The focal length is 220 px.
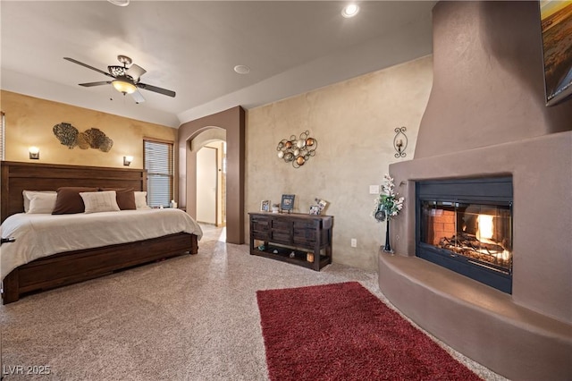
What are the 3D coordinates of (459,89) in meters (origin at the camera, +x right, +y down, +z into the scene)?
(1.56, -0.90, 1.95)

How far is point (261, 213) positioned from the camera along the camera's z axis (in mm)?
3904

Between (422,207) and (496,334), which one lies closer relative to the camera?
(496,334)

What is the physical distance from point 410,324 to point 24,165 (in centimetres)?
619

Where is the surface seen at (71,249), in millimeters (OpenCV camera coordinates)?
(-2628, 730, 2670)

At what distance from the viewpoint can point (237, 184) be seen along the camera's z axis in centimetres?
465

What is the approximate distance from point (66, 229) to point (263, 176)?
2.95 metres

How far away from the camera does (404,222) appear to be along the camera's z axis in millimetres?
2492

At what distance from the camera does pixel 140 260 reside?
332 cm

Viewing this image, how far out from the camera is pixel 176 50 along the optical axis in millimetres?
3029

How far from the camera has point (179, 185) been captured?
602 centimetres

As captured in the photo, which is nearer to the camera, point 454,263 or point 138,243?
point 454,263

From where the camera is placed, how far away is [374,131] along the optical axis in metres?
3.16

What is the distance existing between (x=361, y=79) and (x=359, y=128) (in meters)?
0.74

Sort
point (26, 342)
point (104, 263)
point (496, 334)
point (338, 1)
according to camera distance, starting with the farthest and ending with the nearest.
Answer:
1. point (104, 263)
2. point (338, 1)
3. point (26, 342)
4. point (496, 334)

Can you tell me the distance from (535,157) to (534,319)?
3.20 ft

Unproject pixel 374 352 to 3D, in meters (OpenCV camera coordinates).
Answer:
(0.63, 1.16, 1.55)

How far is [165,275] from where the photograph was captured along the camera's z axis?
299 cm

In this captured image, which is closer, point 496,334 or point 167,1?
point 496,334

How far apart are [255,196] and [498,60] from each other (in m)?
3.87

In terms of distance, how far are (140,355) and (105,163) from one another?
4.69 meters

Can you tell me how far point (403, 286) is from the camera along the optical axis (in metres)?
2.03

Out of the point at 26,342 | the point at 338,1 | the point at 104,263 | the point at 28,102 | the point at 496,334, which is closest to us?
the point at 496,334
